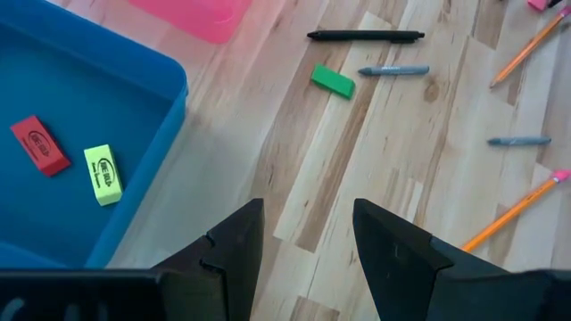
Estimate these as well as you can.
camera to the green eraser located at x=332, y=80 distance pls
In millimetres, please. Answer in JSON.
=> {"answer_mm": 309}
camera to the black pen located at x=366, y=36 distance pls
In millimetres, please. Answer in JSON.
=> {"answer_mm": 327}
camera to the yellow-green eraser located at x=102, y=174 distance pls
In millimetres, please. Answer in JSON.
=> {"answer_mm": 243}
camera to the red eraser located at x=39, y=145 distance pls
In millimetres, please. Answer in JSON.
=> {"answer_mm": 237}
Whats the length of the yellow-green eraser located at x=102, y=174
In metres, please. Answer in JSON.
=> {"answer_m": 0.051}
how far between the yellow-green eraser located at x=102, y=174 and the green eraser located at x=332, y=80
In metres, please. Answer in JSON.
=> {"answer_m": 0.237}
